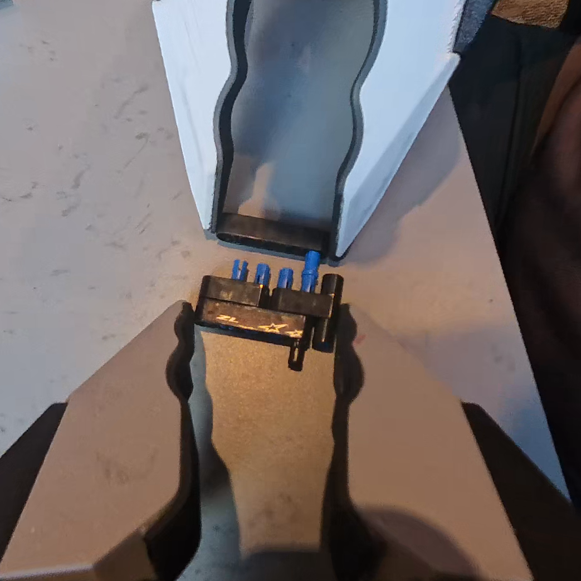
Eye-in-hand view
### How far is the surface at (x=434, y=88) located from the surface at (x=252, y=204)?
6.9 centimetres.

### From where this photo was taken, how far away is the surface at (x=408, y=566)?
6.0 centimetres.

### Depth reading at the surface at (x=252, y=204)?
17.0 centimetres.

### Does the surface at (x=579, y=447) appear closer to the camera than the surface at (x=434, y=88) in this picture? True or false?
False.

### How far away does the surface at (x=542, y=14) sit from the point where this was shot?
113.8 centimetres.

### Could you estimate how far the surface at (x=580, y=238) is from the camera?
20.4 centimetres.

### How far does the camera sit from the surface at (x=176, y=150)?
17.6 centimetres.

